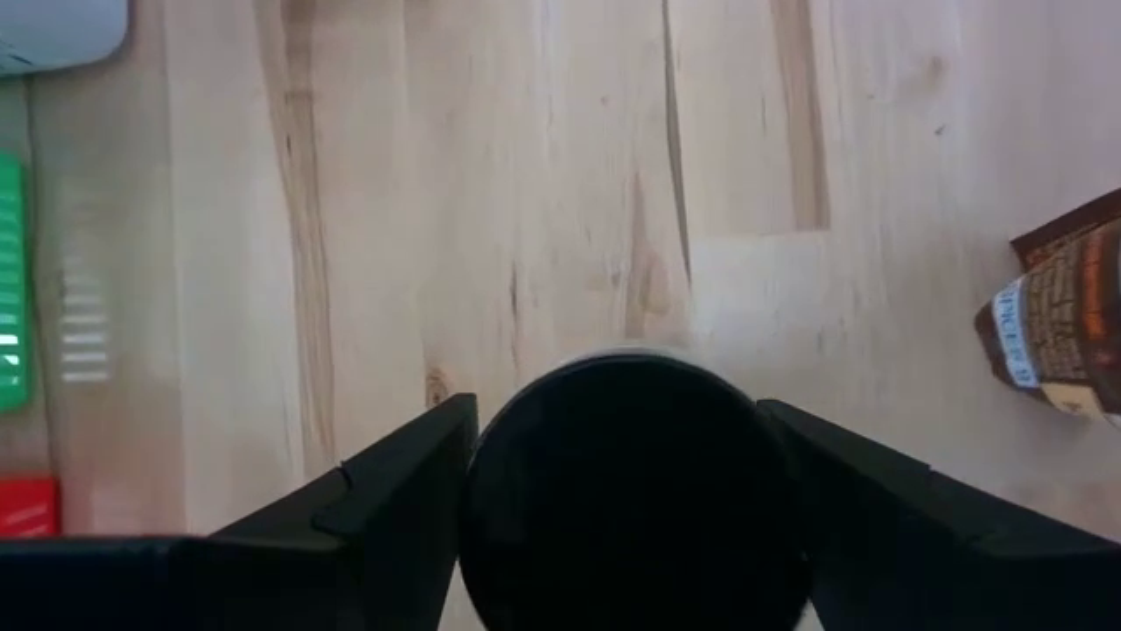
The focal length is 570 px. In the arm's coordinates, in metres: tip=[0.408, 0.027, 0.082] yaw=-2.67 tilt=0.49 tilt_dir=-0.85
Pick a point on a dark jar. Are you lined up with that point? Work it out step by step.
Dark jar: at (631, 482)
Going straight down, the gripper lands at: (617, 419)
Error right in the picture ≈ 0.003 m
Error up in the picture ≈ -0.006 m
Picture right, in the arm's axes = (cos(yaw), sin(yaw)) = (cos(-2.67), sin(-2.67)) = (-0.891, -0.454)
Picture up, in the arm's axes = (-sin(yaw), cos(yaw)) = (0.454, -0.891)
Move = error right × picture right + error up × picture up = 0.003 × (-0.891, -0.454) + (-0.006) × (0.454, -0.891) = (-0.005, 0.004) m
Goal = tip + move = (0.408, 0.027) + (-0.005, 0.004) = (0.403, 0.031) m
Length of the move = √((-0.005)² + 0.004²) = 0.006 m
Lined up (within 0.02 m)? 0.006 < 0.02, so yes
